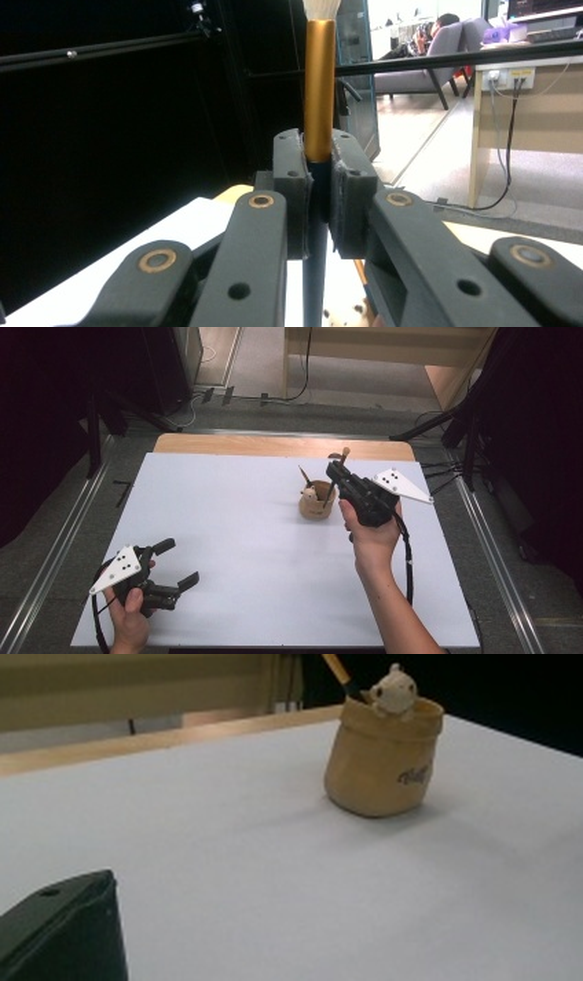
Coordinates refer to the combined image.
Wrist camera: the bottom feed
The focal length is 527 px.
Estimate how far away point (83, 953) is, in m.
0.080
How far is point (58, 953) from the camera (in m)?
0.073
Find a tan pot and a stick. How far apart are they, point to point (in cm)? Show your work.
Tan pot: at (381, 769), depth ≈ 37.3 cm
Stick: at (335, 662), depth ≈ 36.3 cm
Offset in the image plane ≈ 7.9 cm
Depth offset = 37.3 - 36.3 = 1.0 cm
Total distance = √(offset in the image plane² + depth offset²) = √(7.9² + 1.0²) = 8.0 cm
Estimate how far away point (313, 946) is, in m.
0.258
